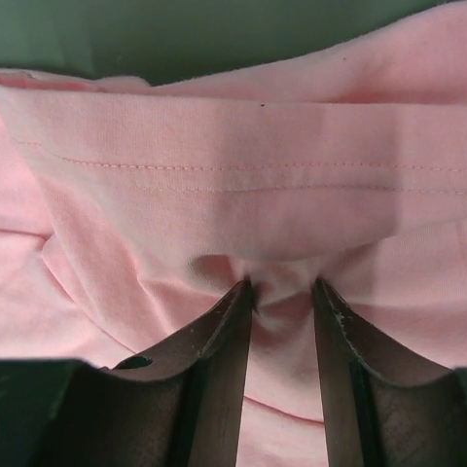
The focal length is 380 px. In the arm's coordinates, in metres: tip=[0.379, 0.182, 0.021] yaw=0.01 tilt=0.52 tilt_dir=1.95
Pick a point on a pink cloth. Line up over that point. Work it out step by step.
Pink cloth: pixel (413, 162)
Where the gripper would land: (282, 288)
Offset right in the image ≈ 0.044 m
Offset up in the image ≈ 0.052 m
Image right, in the arm's axes = (cos(yaw), sin(yaw)) = (cos(0.01), sin(0.01)) = (1.000, 0.010)
Image up, in the arm's axes = (-sin(yaw), cos(yaw)) = (-0.010, 1.000)
Move = offset right × image right + offset up × image up = 0.044 × (1.000, 0.010) + 0.052 × (-0.010, 1.000) = (0.043, 0.052) m
New position = tip + move = (0.379, 0.182) + (0.043, 0.052) = (0.422, 0.234) m
Distance to move = √(0.043² + 0.052²) = 0.067 m
Lined up already (within 0.02 m)? 0.067 ≥ 0.02, so no
